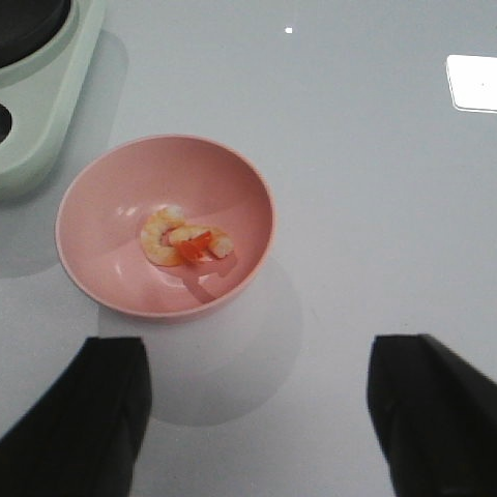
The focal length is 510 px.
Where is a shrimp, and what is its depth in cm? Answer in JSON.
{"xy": [169, 217], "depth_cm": 35.8}
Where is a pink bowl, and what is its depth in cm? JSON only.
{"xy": [194, 173], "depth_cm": 36.0}
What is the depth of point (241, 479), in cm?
29.3
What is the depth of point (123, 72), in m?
0.466
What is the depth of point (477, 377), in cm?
9.0
